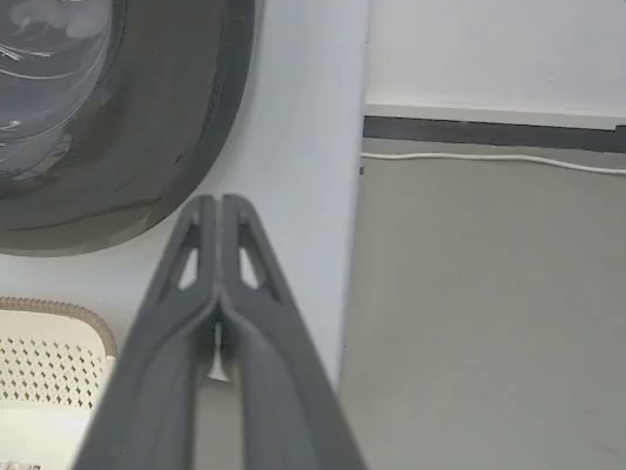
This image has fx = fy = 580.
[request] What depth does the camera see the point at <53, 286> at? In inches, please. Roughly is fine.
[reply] Maybe 22 in.
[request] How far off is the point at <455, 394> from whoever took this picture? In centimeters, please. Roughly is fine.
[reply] The depth is 67 cm.
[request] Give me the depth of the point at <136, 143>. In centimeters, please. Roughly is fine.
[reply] 37 cm.
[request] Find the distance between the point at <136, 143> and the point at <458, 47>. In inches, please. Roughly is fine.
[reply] About 26 in.
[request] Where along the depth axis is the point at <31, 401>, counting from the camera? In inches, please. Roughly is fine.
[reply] I'd estimate 24 in.
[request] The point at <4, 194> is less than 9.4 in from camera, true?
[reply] No
